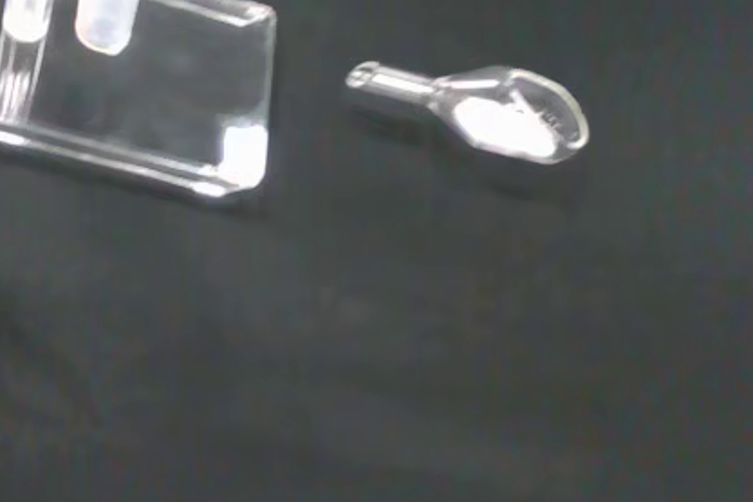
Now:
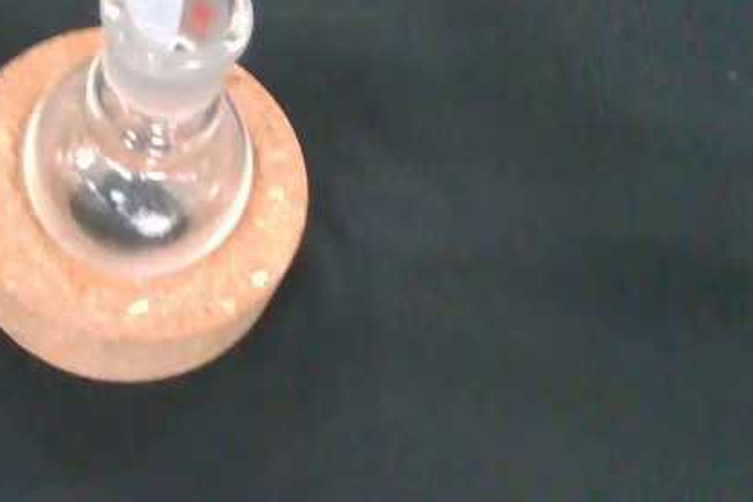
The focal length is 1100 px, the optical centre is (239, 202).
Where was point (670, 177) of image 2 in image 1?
[264, 378]
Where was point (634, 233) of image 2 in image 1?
[228, 427]
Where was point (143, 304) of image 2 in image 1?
out of view
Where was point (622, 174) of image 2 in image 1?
[223, 376]
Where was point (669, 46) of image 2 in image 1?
[275, 266]
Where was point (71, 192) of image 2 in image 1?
out of view
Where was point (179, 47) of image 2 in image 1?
out of view
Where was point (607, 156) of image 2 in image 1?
[213, 362]
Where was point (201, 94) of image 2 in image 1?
out of view
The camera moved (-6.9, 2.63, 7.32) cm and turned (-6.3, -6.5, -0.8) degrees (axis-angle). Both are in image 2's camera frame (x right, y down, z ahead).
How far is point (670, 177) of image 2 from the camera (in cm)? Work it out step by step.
Match in image 1: (264, 378)
Lens distortion: small
Corrected for the turn = (264, 378) rotated by (6.3, 6.5, 0.8) degrees = (387, 258)
Disparity in x = 387 - 670 = -283 px
Pixels from centre = 387 - 239 = 148 px
Depth = (focal length * move right - pixels from centre * move ahead) / disparity = (1100 * (-6.9) - 148 * 7.32) / (-283) = (-7590 - 1083.36) / (-283) = -8673.36 / (-283) = 30.6 cm
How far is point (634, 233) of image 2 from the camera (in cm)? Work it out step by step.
Match in image 1: (228, 427)
Lens distortion: small
Corrected for the turn = (228, 427) rotated by (6.3, 6.5, 0.8) degrees = (350, 305)
Disparity in x = 350 - 634 = -284 px
Pixels from centre = 350 - 239 = 111 px
Depth = (focal length * move right - pixels from centre * move ahead) / disparity = (1100 * (-6.9) - 111 * 7.32) / (-284) = (-7590 - 812.52) / (-284) = -8402.52 / (-284) = 29.6 cm
